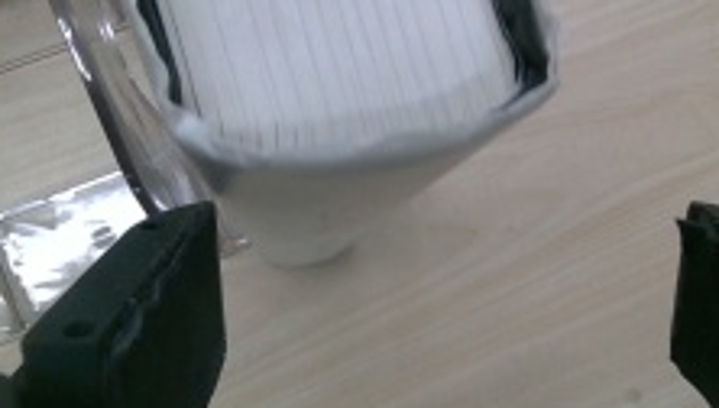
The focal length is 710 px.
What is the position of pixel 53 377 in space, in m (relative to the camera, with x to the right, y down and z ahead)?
(-0.028, 0.016, 0.066)

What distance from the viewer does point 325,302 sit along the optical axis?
0.28 meters

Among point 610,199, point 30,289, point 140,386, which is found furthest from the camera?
point 610,199

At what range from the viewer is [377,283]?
0.922 feet

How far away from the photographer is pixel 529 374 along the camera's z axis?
28.2cm

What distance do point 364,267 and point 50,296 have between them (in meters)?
0.12

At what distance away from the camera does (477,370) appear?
0.28 m

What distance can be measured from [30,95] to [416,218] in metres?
0.16

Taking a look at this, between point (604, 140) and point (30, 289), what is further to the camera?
point (604, 140)

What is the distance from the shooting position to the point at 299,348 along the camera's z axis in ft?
0.91

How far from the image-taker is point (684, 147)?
295 millimetres

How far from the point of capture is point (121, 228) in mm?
274

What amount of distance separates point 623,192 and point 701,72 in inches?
2.53

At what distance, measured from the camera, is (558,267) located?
287 millimetres

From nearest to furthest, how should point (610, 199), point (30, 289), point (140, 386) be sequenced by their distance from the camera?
point (140, 386), point (30, 289), point (610, 199)

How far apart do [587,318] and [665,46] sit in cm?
12.2

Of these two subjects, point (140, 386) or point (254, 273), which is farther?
point (254, 273)

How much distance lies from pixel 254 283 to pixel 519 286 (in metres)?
0.11

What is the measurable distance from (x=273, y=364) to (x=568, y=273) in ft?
0.41

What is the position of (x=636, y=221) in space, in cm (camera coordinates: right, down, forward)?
(11.6, 0.7, 29.0)

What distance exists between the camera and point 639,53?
29.8cm

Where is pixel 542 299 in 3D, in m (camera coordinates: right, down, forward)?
(0.075, 0.039, 0.285)
